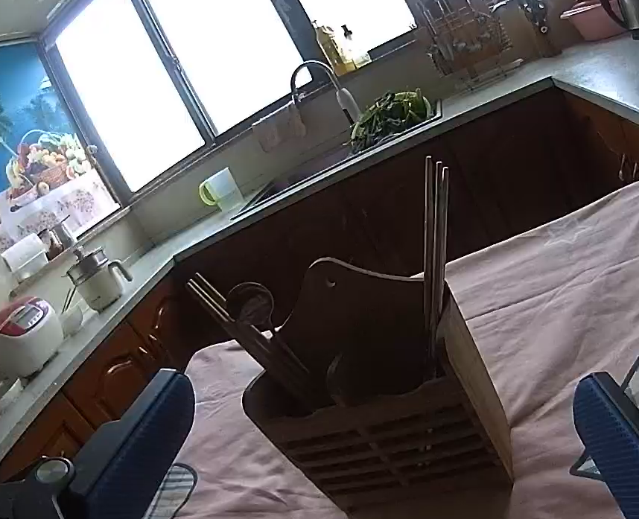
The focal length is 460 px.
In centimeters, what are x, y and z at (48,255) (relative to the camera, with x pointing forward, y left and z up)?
(176.4, 119.6, 0.4)

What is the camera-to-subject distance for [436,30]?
55.86 inches

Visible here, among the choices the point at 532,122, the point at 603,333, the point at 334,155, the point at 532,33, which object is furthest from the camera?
the point at 334,155

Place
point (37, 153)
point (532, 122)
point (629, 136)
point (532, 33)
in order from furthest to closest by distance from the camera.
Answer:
point (37, 153) > point (532, 33) > point (532, 122) > point (629, 136)

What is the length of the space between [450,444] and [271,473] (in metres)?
0.224

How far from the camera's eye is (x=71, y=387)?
109.5 centimetres

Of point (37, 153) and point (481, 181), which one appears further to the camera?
point (37, 153)

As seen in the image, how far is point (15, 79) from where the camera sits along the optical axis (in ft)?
6.282

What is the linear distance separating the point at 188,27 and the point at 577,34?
1767 millimetres

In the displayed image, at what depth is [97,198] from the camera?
2.299m

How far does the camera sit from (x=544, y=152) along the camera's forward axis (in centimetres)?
117.9

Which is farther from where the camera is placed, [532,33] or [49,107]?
[49,107]

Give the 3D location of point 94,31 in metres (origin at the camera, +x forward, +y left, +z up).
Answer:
(2.096, 1.292, 1.223)

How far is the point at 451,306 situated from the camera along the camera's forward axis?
0.274 m

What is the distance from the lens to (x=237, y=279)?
1629 millimetres

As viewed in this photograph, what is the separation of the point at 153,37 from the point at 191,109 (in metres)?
0.443

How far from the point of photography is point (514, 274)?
491 mm

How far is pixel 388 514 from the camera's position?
307 millimetres

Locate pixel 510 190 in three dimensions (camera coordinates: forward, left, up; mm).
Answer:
(1262, -561, 202)

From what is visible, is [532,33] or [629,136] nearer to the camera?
[629,136]

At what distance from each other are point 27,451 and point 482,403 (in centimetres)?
111.5

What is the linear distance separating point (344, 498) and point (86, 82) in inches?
103.81

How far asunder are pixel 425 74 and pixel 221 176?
36.17 inches
